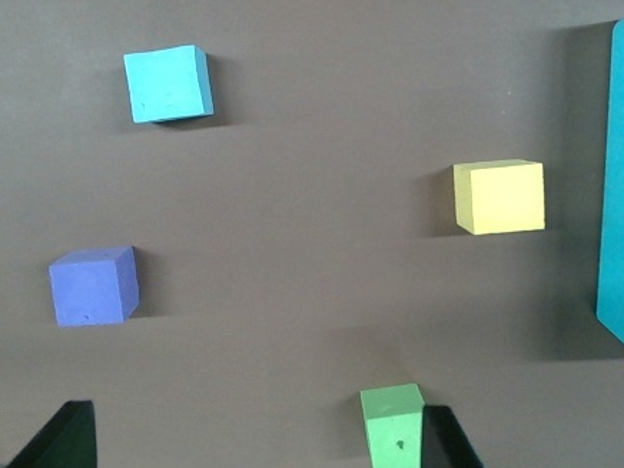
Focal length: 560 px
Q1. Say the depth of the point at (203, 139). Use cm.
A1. about 53.6cm

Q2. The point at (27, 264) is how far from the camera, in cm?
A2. about 55.7cm

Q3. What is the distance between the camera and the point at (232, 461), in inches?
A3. about 23.7in

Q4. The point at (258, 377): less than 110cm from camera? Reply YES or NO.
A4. YES

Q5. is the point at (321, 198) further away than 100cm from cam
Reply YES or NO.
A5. NO

